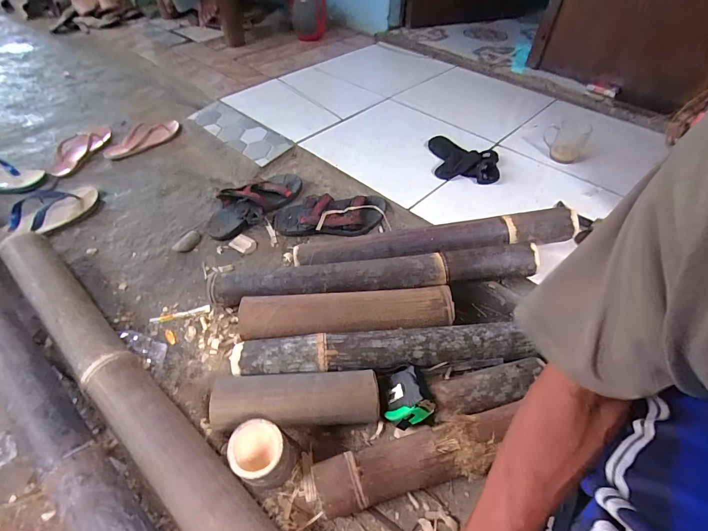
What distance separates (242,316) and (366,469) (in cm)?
30.8

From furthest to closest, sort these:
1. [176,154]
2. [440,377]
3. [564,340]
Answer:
[176,154]
[440,377]
[564,340]

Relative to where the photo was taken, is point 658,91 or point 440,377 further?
point 658,91

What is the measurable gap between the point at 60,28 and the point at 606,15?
229.6 centimetres

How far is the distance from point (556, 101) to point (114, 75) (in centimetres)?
151.9

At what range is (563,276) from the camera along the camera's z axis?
0.308 meters

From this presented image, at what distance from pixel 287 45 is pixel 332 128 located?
26.36 inches

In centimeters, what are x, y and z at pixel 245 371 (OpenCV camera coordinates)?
(-17.2, 16.8, 57.0)

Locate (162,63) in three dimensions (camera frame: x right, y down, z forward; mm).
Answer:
(-750, -791, 1414)

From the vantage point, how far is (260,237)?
0.835 m

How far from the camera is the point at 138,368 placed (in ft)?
1.872

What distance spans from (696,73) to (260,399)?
4.664ft

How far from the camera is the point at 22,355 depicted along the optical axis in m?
0.532

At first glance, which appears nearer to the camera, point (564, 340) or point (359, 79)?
point (564, 340)

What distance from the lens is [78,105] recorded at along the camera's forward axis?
3.938 feet

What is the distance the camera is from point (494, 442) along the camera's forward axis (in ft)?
1.587

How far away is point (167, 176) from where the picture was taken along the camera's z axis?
96.3cm

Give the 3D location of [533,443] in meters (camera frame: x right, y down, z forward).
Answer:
(0.173, 0.172, 0.348)

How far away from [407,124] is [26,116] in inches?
49.21

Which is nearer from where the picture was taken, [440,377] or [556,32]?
[440,377]

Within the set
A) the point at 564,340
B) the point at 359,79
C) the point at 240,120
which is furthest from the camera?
the point at 359,79

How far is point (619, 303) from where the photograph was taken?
267 millimetres

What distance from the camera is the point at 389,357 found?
0.581m
